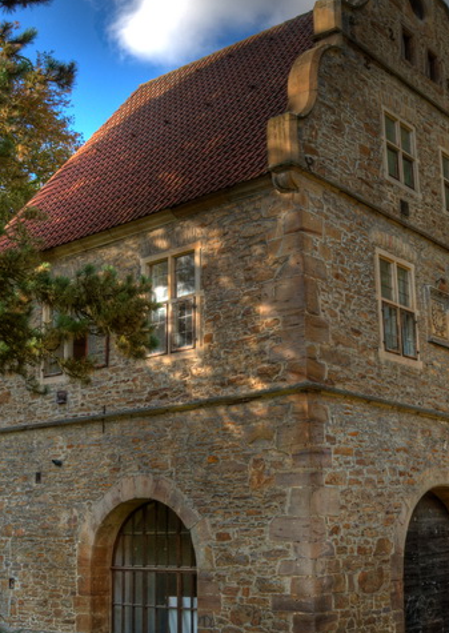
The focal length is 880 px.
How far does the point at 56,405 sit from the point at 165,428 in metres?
2.68

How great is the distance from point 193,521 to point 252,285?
10.7 ft

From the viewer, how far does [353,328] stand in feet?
39.8

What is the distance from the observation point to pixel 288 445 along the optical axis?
11.0 m

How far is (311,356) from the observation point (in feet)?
36.7

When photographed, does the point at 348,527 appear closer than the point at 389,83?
Yes

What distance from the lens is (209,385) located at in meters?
12.1

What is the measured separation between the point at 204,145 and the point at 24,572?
755 cm

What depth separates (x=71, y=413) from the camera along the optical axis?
1405 cm

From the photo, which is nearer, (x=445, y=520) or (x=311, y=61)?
(x=311, y=61)

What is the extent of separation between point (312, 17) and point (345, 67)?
2546mm

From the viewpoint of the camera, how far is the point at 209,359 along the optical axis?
12.1 metres

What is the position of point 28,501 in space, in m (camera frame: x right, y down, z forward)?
(-3.26, 3.08, 14.59)

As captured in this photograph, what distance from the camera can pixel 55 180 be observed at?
17.4m

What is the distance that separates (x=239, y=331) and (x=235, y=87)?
5.27 m

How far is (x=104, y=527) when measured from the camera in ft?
43.9

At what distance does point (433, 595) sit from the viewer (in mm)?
14021

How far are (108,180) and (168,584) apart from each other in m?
6.98

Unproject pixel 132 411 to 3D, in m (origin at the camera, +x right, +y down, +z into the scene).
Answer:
(-1.36, 1.39, 12.92)

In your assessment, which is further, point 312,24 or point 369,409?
point 312,24

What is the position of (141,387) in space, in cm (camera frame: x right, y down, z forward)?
(-123, 104, 1299)
